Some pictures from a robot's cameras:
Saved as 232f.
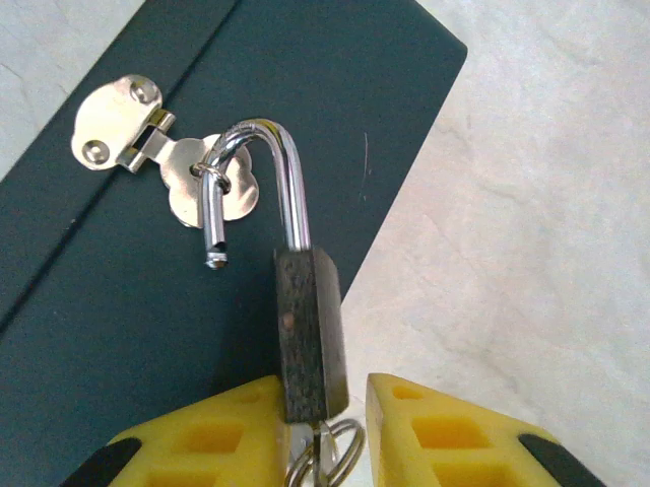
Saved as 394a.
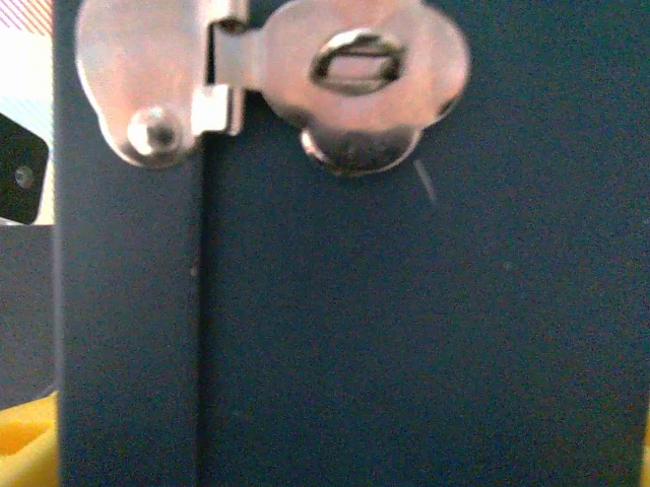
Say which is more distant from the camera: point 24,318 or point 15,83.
point 15,83
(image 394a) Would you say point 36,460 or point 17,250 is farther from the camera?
point 17,250
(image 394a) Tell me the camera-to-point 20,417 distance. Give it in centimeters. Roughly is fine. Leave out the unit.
7
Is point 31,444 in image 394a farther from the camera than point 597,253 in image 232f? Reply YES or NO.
NO
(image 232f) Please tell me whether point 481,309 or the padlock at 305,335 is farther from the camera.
point 481,309
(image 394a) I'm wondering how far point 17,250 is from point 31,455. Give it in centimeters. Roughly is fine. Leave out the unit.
7
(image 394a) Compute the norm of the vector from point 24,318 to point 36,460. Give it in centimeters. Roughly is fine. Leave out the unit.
6
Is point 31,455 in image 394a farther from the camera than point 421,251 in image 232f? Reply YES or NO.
NO
